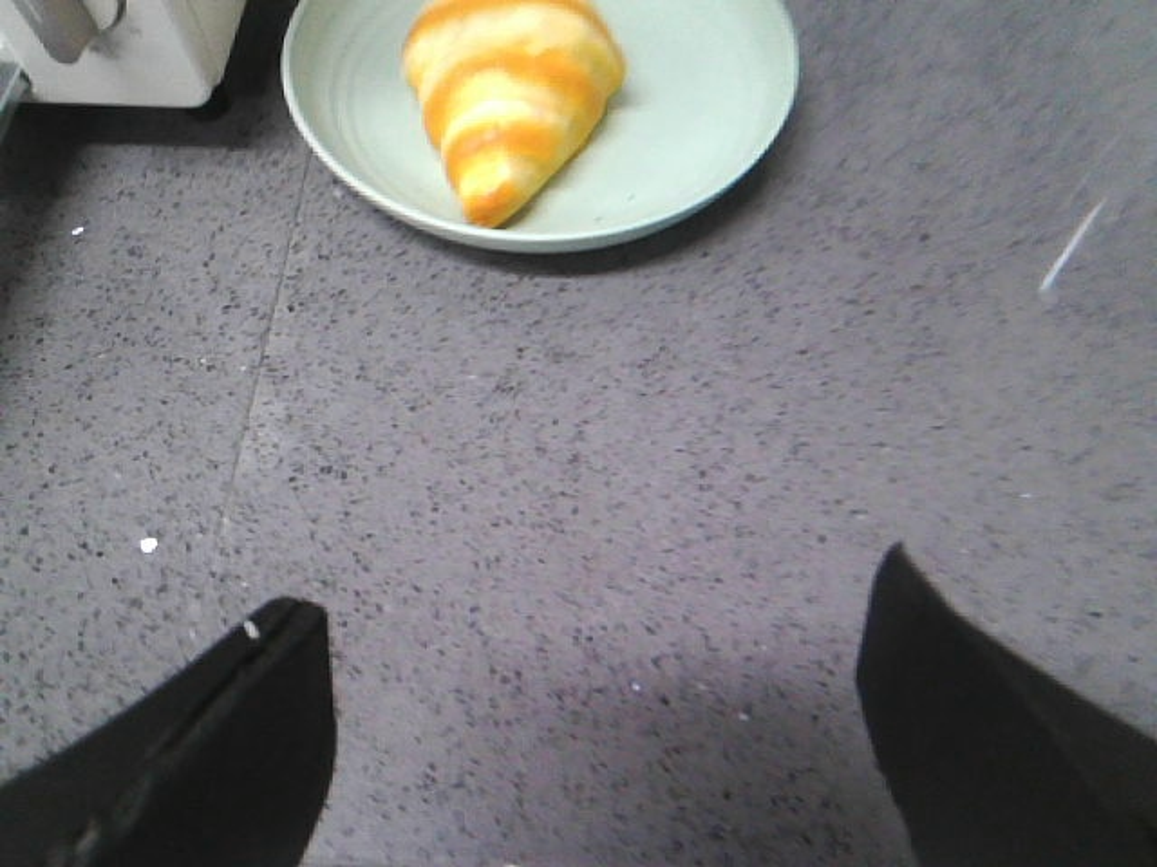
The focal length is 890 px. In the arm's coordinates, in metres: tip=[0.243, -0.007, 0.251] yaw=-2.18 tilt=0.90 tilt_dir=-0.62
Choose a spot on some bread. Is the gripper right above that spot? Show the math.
Bread: pixel (512, 80)
Where the gripper would land: (595, 810)
Gap right in the picture ≈ -0.022 m
Gap up in the picture ≈ 0.231 m
Picture right, in the arm's axes = (cos(yaw), sin(yaw)) = (cos(-2.18), sin(-2.18)) = (-0.572, -0.820)
Picture up, in the arm's axes = (-sin(yaw), cos(yaw)) = (0.820, -0.572)
Move = gap right × picture right + gap up × picture up = -0.022 × (-0.572, -0.820) + 0.231 × (0.820, -0.572) = (0.202, -0.114) m
Target = tip + move = (0.243, -0.007) + (0.202, -0.114) = (0.445, -0.121) m
Length of the move = √(0.202² + (-0.114)²) = 0.232 m
Lined up (within 0.02 m)? 0.232 ≥ 0.02, so no
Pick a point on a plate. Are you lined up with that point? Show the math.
Plate: pixel (700, 107)
Where the gripper would land: (595, 810)
Gap right in the picture ≈ 0.050 m
Gap up in the picture ≈ 0.257 m
Picture right, in the arm's axes = (cos(yaw), sin(yaw)) = (cos(-2.18), sin(-2.18)) = (-0.572, -0.820)
Picture up, in the arm's axes = (-sin(yaw), cos(yaw)) = (0.820, -0.572)
Move = gap right × picture right + gap up × picture up = 0.050 × (-0.572, -0.820) + 0.257 × (0.820, -0.572) = (0.182, -0.188) m
Target = tip + move = (0.243, -0.007) + (0.182, -0.188) = (0.425, -0.195) m
Length of the move = √(0.182² + (-0.188)²) = 0.262 m
Lined up (within 0.02 m)? 0.262 ≥ 0.02, so no
